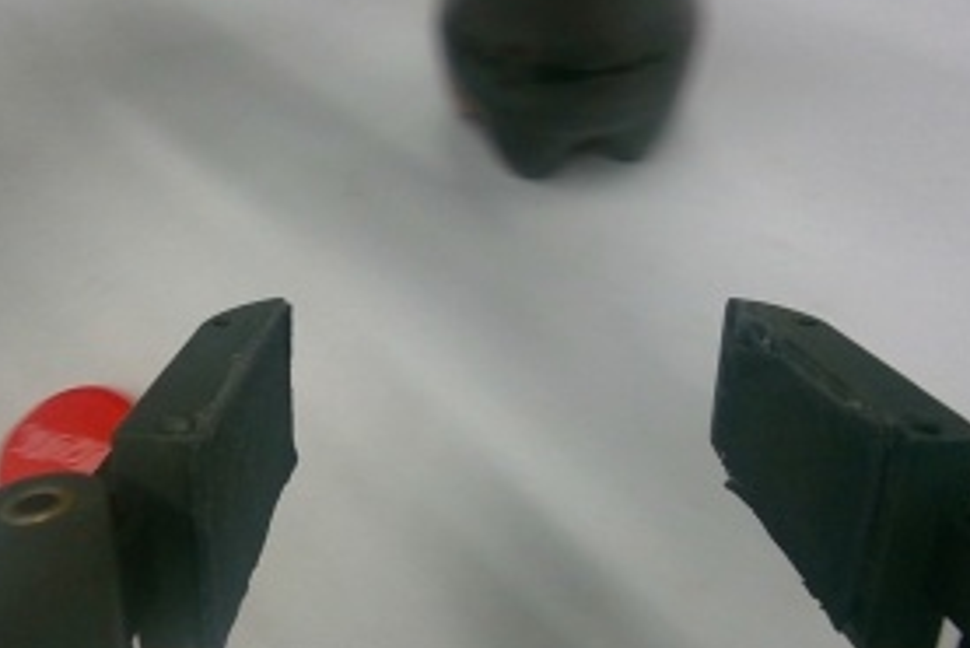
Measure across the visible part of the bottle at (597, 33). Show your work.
True size ≈ 5.3 cm
Endpoints: (442, 33), (691, 33)
Size in the image = 691 - 442 = 249 px
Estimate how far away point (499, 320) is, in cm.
16.7
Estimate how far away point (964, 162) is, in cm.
17.9
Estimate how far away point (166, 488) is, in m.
0.067
